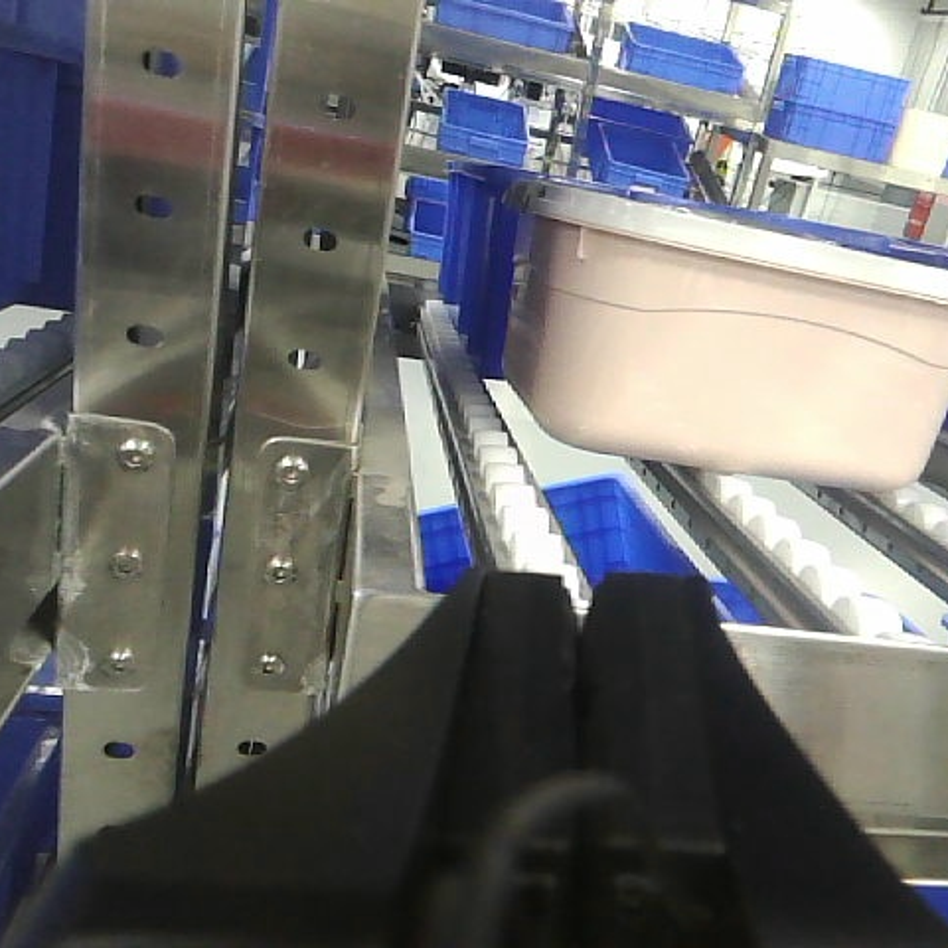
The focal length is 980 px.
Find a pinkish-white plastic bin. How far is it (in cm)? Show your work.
Position in the image: (741, 344)
Endpoints: (727, 472), (772, 232)
Apparent size = sqrt((772 - 727)^2 + (472 - 232)^2) = 244 px
Actual size ≈ 15.3 cm
Depth = focal length * actual size / apparent size = 980 * 15.3 / 244 = 61.5 cm
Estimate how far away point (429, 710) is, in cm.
8.5
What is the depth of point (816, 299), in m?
0.586
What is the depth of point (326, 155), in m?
0.362
